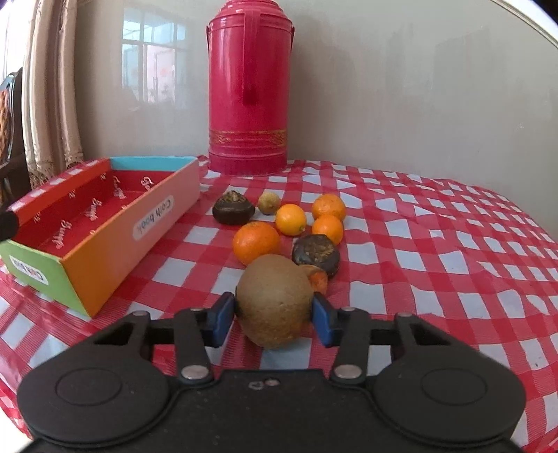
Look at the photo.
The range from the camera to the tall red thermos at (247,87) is 33.7 centimeters.
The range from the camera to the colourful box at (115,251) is 18.3 centimeters.
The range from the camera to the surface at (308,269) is 18.5 centimeters.
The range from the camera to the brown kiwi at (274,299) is 12.1 centimeters.
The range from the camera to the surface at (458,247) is 25.8 centimeters.
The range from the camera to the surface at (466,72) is 37.0 centimeters.
